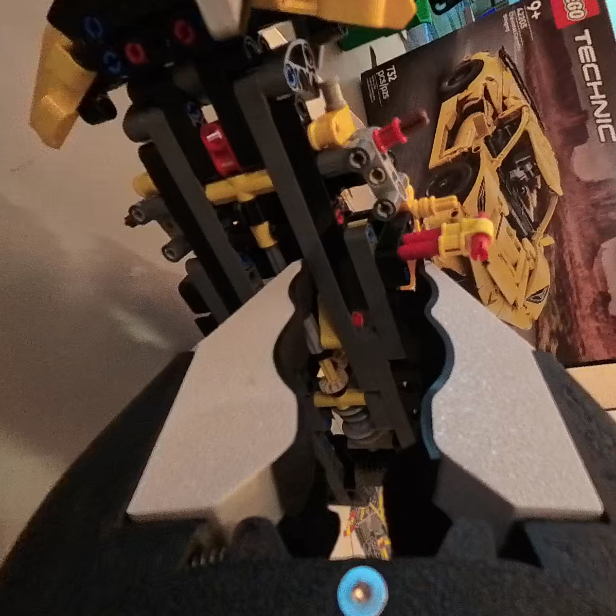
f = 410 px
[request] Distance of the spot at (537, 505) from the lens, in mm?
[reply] 58 millimetres
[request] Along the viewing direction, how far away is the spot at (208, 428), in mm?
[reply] 79 millimetres
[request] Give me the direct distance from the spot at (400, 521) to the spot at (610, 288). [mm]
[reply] 325 millimetres
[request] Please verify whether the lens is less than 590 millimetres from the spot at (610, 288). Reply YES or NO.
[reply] YES
